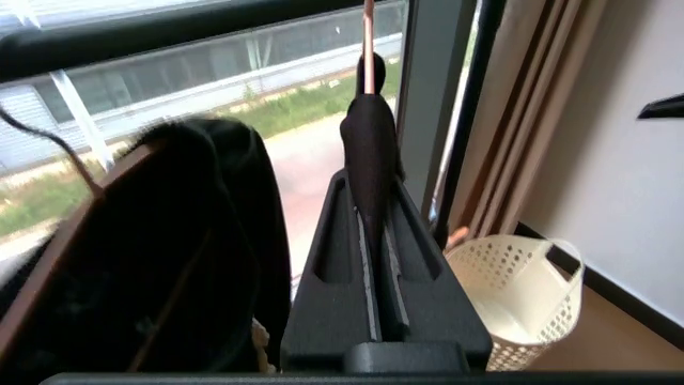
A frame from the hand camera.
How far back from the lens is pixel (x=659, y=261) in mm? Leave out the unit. 1119
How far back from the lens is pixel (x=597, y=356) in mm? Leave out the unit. 1182
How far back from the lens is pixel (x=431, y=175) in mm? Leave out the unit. 1030
